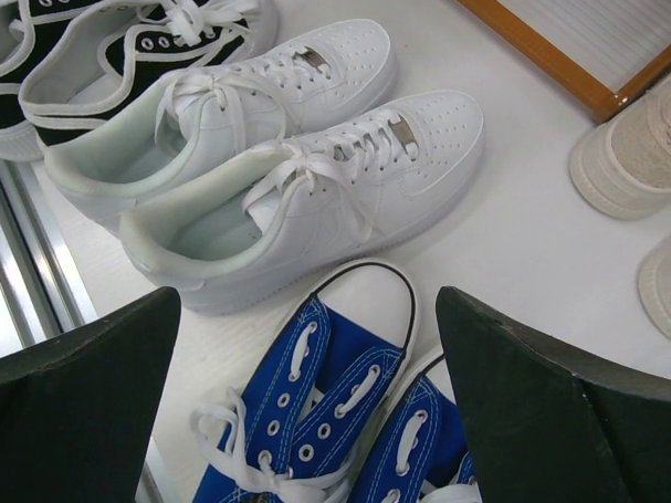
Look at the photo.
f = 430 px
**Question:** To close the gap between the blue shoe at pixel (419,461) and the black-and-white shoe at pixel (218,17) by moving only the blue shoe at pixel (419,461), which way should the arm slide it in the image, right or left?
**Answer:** left

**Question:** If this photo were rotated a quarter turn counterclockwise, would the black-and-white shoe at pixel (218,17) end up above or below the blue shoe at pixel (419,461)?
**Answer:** below

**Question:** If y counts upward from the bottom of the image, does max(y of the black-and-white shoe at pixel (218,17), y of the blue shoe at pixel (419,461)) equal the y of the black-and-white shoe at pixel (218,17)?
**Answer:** yes

